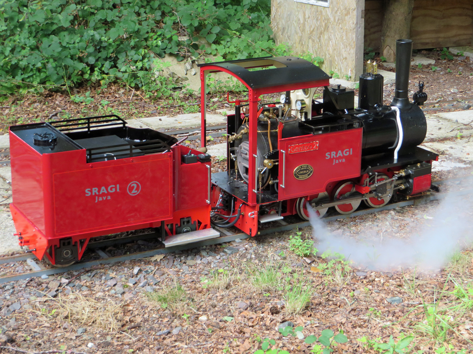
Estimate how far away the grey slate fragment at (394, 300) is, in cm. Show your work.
Opposite edges: (387, 301), (402, 299)
Actual size ≈ 15.1 cm
Size in pixels = √((402 − 387)² + (301 − 299)²) = 15 px
Focal length ≈ 550 px
Depth = focal length × actual size / size in pixels = 550 × 15.1 / 15 = 553.7 cm
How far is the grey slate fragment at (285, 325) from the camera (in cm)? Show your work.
Opposite edges: (277, 327), (293, 323)
Actual size ≈ 15.1 cm
Size in pixels = √((293 − 277)² + (327 − 323)²) = 16 px
Depth = focal length × actual size / size in pixels = 550 × 15.1 / 16 = 519.1 cm
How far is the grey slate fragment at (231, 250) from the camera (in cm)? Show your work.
Opposite edges: (223, 248), (238, 251)
Actual size ≈ 17.4 cm
Size in pixels = √((238 − 223)² + (251 − 248)²) = 15 px
Depth = focal length × actual size / size in pixels = 550 × 17.4 / 15 = 638.0 cm
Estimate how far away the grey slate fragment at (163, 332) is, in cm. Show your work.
Opposite edges: (155, 334), (170, 330)
Actual size ≈ 13.6 cm
Size in pixels = √((170 − 155)² + (334 − 330)²) = 16 px
Depth = focal length × actual size / size in pixels = 550 × 13.6 / 16 = 467.5 cm
